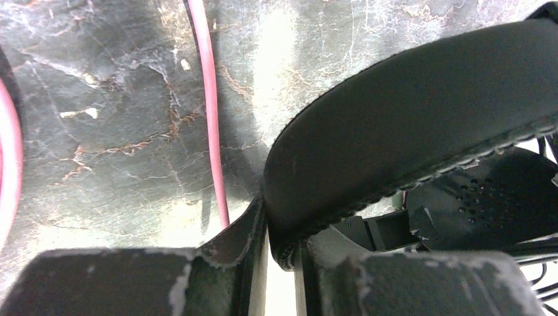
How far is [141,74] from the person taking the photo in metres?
0.086

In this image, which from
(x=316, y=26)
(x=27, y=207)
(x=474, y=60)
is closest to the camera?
(x=474, y=60)

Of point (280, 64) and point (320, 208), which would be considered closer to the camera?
point (320, 208)

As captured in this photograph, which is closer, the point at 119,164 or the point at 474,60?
the point at 474,60

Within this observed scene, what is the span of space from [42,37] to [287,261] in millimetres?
96

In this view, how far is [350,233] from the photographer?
165 mm

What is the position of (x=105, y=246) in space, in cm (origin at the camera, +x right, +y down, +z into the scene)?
(-7.1, 3.5, 11.3)

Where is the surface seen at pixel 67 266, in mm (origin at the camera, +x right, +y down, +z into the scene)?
(-25, 13, 33)

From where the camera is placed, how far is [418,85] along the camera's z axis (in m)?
0.070

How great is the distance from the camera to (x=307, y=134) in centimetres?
8.7

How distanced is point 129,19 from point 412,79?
7.7 cm

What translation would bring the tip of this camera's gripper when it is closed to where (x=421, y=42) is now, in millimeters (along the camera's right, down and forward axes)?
(77, -82, 5)

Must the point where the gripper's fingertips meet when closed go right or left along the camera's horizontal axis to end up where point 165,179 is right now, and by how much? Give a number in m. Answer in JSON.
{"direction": "left", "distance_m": 0.045}

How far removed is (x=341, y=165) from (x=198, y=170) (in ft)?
0.218

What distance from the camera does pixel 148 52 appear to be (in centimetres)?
8.4

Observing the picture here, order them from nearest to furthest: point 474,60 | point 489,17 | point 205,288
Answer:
point 205,288 → point 474,60 → point 489,17

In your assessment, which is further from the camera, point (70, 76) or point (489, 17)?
point (489, 17)

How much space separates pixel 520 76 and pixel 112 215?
133 millimetres

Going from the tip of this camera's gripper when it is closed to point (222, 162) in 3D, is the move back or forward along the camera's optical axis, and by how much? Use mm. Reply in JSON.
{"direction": "back", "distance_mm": 26}

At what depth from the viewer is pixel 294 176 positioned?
88 mm

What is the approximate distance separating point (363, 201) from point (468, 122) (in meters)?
0.030

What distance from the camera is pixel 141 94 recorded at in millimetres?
89

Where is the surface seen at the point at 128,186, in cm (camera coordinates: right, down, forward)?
(-5.7, 1.0, 10.5)

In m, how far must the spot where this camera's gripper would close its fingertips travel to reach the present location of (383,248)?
0.078

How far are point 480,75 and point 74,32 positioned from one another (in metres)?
0.101

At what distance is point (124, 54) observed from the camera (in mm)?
81

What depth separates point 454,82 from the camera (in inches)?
2.65
